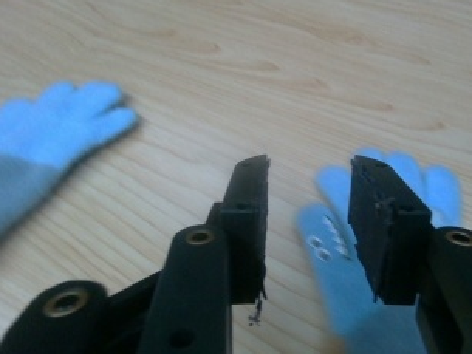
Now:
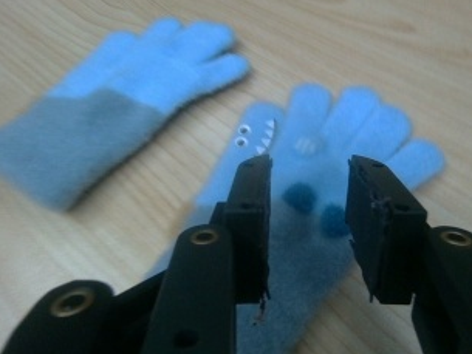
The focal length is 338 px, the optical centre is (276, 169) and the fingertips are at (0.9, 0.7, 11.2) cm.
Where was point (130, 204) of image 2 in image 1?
[36, 255]
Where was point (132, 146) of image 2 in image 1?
[31, 201]
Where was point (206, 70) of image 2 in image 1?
[96, 125]
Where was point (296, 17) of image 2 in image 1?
[178, 69]
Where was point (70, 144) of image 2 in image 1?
out of view
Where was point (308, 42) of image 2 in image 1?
[190, 89]
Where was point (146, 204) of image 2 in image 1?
[51, 253]
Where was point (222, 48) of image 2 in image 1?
[110, 104]
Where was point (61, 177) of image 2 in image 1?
out of view
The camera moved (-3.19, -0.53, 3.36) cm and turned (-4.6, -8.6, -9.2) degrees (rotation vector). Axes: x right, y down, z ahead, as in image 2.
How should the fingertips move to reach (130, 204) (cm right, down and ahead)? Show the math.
Same point in image 1: (36, 255)
Lens distortion: small, but there's too little parallax to triangulate reliably
Estimated depth ~ 14.8 cm
Right of the camera = (x - centre x) * depth / focal length = (130 - 276) * 14.8 / 338 = -6.4 cm
Down from the camera = (y - centre y) * depth / focal length = (204 - 169) * 14.8 / 338 = 1.5 cm
From the fingertips = (right, down, depth) - fingertips = (-6.4, 1.5, 14.8) - (0.9, 0.7, 11.2) = (-7.3, 0.8, 3.6) cm
Between the fingers? no
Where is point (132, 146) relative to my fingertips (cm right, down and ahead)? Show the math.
Same point in image 1: (31, 201)
Lens distortion: small
With the camera's turn undone = (31, 201) rotated by (4.6, 8.6, 9.2) degrees = (101, 140)
Shift in x = 101 - 132 = -31 px
Pixels from centre = 101 - 276 = -175 px
Depth = (focal length * move right - pixels from centre * move ahead) / shift = (338 * (-3.19) - (-175) * 3.36) / (-31) = (-1078.22 - (-588)) / (-31) = -490.22 / (-31) = 15.8 cm
Right of the camera = (x - centre x) * depth / focal length = (132 - 276) * 15.8 / 338 = -6.7 cm
Down from the camera = (y - centre y) * depth / focal length = (146 - 169) * 15.8 / 338 = -1.1 cm
From the fingertips = (right, down, depth) - fingertips = (-6.7, -1.1, 15.8) - (0.9, 0.7, 11.2) = (-7.6, -1.8, 4.6) cm
Between the fingers? no
